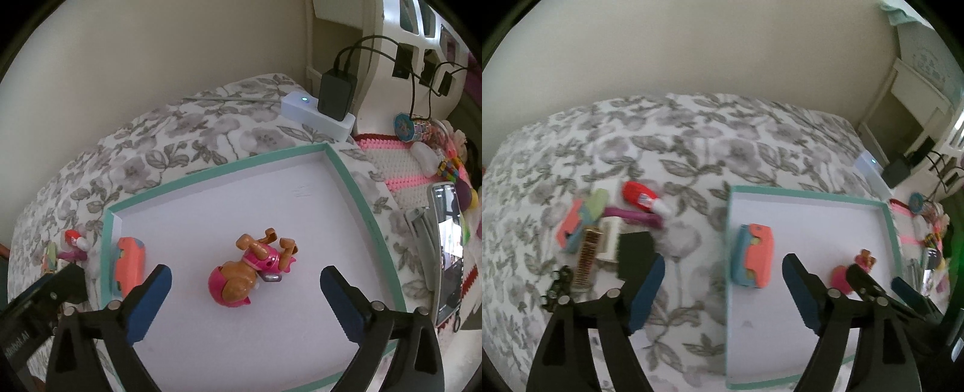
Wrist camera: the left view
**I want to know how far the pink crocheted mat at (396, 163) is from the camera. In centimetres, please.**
about 22.0 cm

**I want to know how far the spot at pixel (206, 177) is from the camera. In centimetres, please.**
about 20.4 cm

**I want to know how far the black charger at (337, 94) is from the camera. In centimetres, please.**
about 18.0 cm

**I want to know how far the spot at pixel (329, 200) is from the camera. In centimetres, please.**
about 19.2 cm

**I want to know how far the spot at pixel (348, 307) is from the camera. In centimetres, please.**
about 7.0 cm

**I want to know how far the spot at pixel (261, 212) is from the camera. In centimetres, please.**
about 19.6 cm

